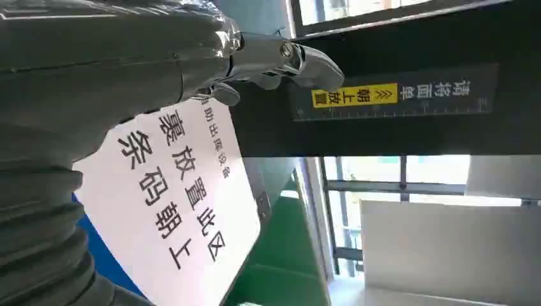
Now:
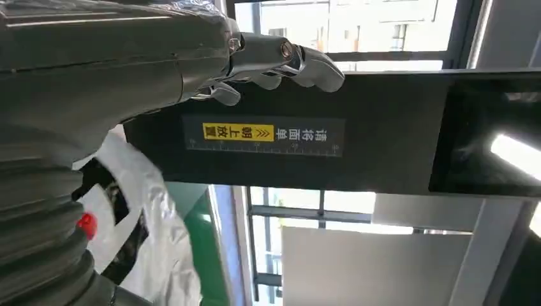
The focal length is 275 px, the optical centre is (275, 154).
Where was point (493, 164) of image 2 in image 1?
out of view
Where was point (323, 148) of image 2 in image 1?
[463, 104]
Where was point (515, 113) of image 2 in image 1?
out of view
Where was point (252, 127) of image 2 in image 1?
[371, 89]
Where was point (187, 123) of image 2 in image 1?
[294, 92]
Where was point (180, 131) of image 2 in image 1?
[287, 102]
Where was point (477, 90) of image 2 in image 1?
out of view
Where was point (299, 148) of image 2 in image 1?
[430, 107]
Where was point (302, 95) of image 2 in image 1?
[437, 40]
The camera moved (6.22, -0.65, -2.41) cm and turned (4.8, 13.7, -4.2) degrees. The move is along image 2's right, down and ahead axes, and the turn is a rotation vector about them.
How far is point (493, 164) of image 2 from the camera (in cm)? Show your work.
Match in image 1: out of view, so can't triangulate
Depth by eye ≈ 30.1 cm
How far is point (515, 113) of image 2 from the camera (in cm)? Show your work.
Match in image 1: out of view, so can't triangulate
Depth by eye ≈ 28.0 cm
